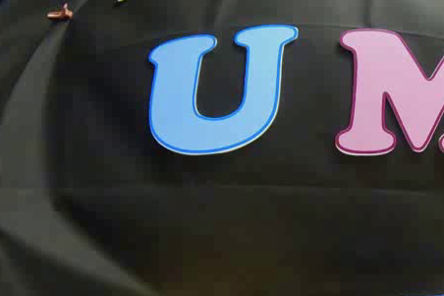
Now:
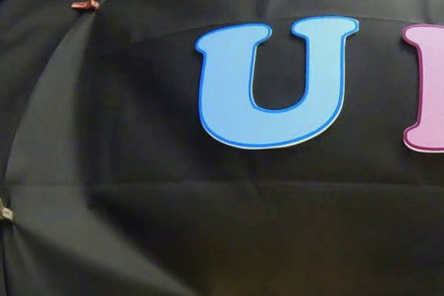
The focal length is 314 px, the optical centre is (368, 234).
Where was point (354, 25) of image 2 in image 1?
[293, 32]
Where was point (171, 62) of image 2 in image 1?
[128, 72]
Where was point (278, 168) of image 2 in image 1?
[219, 172]
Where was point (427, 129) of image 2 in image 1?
[359, 132]
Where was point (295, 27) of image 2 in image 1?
[238, 36]
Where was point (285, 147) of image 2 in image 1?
[223, 152]
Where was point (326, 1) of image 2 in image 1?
[271, 9]
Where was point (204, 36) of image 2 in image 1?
[157, 48]
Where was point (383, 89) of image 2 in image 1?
[318, 95]
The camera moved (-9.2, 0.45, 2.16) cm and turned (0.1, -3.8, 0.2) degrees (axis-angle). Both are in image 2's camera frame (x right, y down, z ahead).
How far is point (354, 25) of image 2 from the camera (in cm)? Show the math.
Match in image 1: (293, 32)
Lens distortion: too large to triangulate
Depth by eye ≈ 50.6 cm
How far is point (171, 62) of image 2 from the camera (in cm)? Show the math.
Match in image 1: (128, 72)
Lens distortion: too large to triangulate
Depth by eye ≈ 47.3 cm
